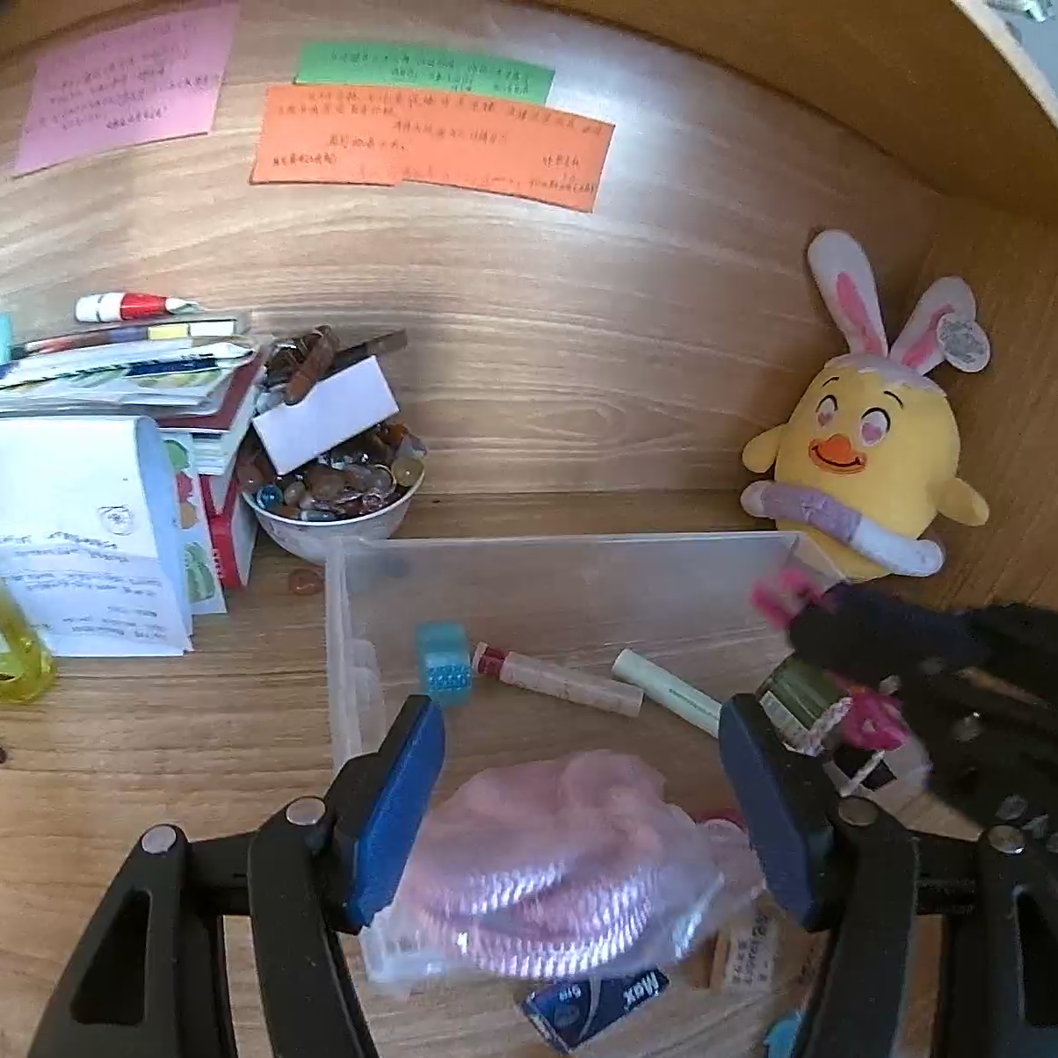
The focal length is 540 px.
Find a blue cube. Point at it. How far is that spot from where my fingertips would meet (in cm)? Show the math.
Where the fingertips would meet: pixel (584, 713), depth ≈ 13.1 cm
Blue cube: pixel (444, 673), depth ≈ 21.5 cm
Forward = object depth − fingertip depth = 21.5 − 13.1 = 8.4 cm
Right of the fingertips ≈ -5.8 cm
Down from the fingertips ≈ 0.7 cm
Total distance = √(forward² + right² + down²) = √(8.4² + (-5.8)² + 0.7²) = 10.2 cm
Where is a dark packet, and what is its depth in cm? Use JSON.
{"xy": [800, 695], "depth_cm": 24.9}
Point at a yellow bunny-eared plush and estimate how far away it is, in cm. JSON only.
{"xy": [865, 449], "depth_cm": 34.1}
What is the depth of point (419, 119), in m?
0.21
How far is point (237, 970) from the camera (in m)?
0.12
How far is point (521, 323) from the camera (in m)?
0.32
